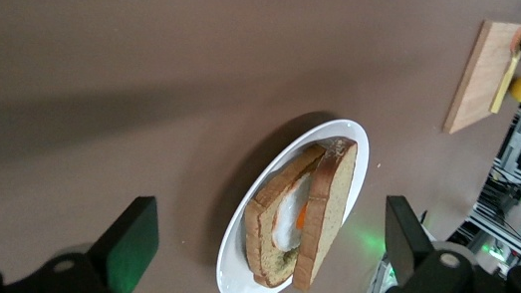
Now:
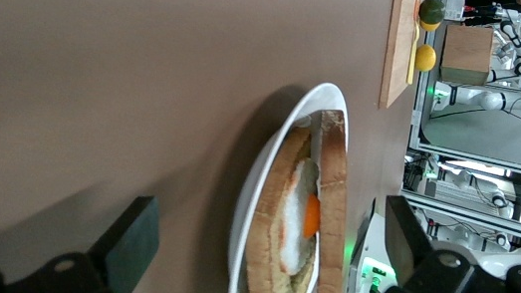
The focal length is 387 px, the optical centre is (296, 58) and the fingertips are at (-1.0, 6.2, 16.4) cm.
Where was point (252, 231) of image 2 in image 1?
[248, 213]
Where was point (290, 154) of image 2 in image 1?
[300, 166]
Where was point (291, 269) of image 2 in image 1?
[281, 247]
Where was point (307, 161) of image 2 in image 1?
[311, 174]
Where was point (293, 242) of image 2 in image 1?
[285, 229]
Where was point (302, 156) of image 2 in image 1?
[309, 169]
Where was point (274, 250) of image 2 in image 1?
[265, 230]
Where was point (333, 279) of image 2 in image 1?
[306, 265]
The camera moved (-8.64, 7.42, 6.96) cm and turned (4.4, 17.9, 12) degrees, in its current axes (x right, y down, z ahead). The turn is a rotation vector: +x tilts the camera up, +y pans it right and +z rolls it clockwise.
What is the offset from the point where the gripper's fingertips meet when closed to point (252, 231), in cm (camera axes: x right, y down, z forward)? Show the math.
Same point in image 1: (248, 213)
Lens distortion: small
Without the rotation = (248, 213) rotated by (-4.4, -17.9, -12) degrees = (155, 284)
Disparity in x = 155 - 252 = -97 px
Pixels from centre = 155 - 296 = -141 px
Depth = (focal length · move right - pixels from centre · move ahead) / disparity = (387 · (-8.64) - (-141) · 6.96) / (-97) = (-3343.68 - (-981.36)) / (-97) = -2362.32 / (-97) = 24.4 cm
Right of the camera = (x - centre x) · depth / focal length = (252 - 296) · 24.4 / 387 = -2.8 cm
Down from the camera = (y - centre y) · depth / focal length = (231 - 58) · 24.4 / 387 = 10.9 cm
Offset = (right, down, depth) - fingertips = (-2.8, 10.9, 24.4) - (-1.0, 6.2, 16.4) = (-1.8, 4.7, 8.0) cm
Between the fingers? no
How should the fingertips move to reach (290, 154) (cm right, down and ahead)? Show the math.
Same point in image 1: (300, 166)
Lens distortion: small
Without the rotation = (300, 166) rotated by (-4.4, -17.9, -12) degrees = (203, 213)
Disparity in x = 203 - 290 = -87 px
Pixels from centre = 203 - 296 = -93 px
Depth = (focal length · move right - pixels from centre · move ahead) / disparity = (387 · (-8.64) - (-93) · 6.96) / (-87) = (-3343.68 - (-647.28)) / (-87) = -2696.4 / (-87) = 31.0 cm
Right of the camera = (x - centre x) · depth / focal length = (290 - 296) · 31.0 / 387 = -0.5 cm
Down from the camera = (y - centre y) · depth / focal length = (154 - 58) · 31.0 / 387 = 7.7 cm
Offset = (right, down, depth) - fingertips = (-0.5, 7.7, 31.0) - (-1.0, 6.2, 16.4) = (0.5, 1.5, 14.6) cm
Between the fingers? no
